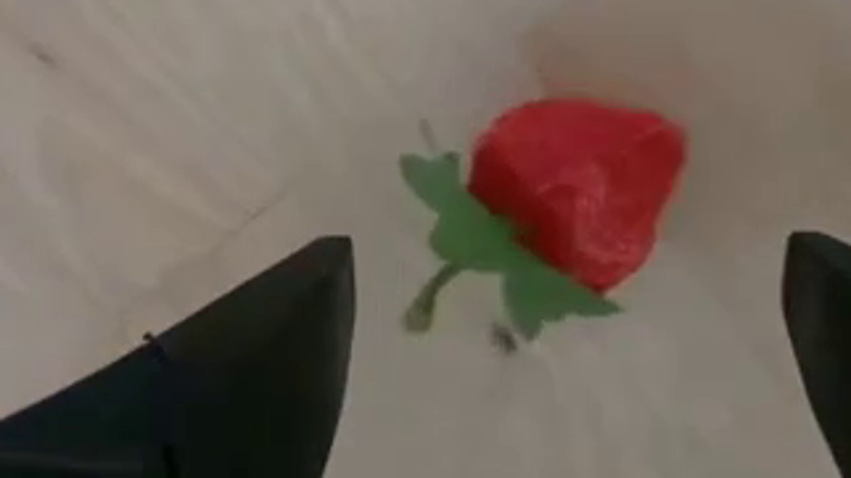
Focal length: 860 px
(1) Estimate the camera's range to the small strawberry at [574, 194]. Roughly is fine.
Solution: approximately 12cm
